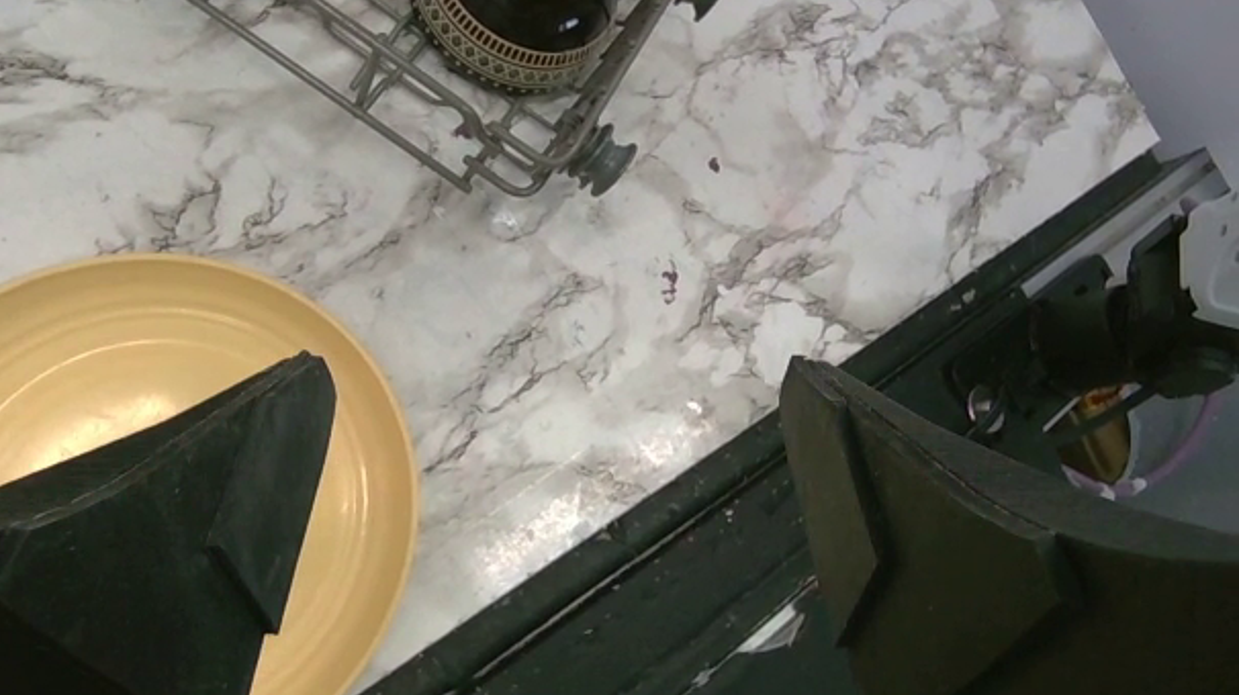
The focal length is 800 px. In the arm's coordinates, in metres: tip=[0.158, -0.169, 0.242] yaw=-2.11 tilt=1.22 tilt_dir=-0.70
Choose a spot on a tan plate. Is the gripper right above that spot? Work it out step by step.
Tan plate: at (78, 354)
Where the gripper would land: (368, 467)
Gap right in the picture ≈ -0.114 m
Gap up in the picture ≈ 0.039 m
Picture right, in the arm's axes = (cos(yaw), sin(yaw)) = (cos(-2.11), sin(-2.11)) = (-0.513, -0.858)
Picture up, in the arm's axes = (-sin(yaw), cos(yaw)) = (0.858, -0.513)
Move = gap right * picture right + gap up * picture up = -0.114 * (-0.513, -0.858) + 0.039 * (0.858, -0.513) = (0.092, 0.078) m
Goal = tip + move = (0.158, -0.169) + (0.092, 0.078) = (0.250, -0.091) m
Length of the move = sqrt(0.092^2 + 0.078^2) = 0.121 m
Lined up (within 0.02 m)? 0.121 >= 0.02, so no
